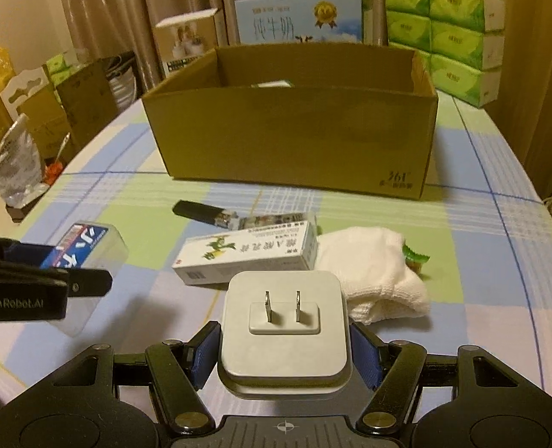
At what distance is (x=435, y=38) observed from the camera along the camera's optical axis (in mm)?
522

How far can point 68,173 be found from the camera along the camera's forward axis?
19.96 inches

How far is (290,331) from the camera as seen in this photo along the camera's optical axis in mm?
115

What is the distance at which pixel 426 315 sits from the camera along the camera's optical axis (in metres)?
0.239

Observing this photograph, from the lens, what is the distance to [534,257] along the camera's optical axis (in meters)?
0.263

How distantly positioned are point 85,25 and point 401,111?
204.5 cm

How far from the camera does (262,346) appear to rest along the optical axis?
114 millimetres

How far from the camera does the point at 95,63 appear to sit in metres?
1.158

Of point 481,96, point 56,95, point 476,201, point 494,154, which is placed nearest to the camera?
point 476,201

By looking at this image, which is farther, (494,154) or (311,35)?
(311,35)

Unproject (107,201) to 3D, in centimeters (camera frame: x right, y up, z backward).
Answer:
(-24.4, 3.7, -41.8)

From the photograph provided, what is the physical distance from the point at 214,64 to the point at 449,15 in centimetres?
45.4

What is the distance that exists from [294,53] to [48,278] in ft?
1.520

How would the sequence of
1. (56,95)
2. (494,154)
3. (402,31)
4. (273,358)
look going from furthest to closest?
(56,95) > (402,31) > (494,154) > (273,358)

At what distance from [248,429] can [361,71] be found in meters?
0.502

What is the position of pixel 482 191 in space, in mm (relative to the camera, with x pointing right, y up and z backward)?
(263, 47, -349)

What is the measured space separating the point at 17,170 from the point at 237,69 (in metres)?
1.021

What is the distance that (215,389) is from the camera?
0.671 ft

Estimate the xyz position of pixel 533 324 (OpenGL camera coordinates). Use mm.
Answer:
(233, -85, -210)

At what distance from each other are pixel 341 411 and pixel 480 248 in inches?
8.89

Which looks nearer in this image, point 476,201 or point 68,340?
point 68,340

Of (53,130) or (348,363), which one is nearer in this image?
(348,363)

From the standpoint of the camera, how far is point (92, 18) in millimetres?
1387
